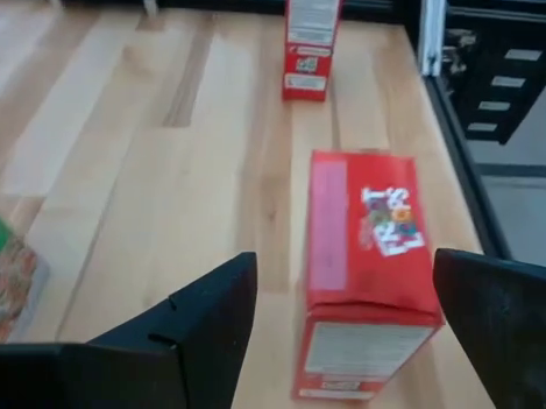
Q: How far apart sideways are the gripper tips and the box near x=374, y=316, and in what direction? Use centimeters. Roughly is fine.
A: right by 1
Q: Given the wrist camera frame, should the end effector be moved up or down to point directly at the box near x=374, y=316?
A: down
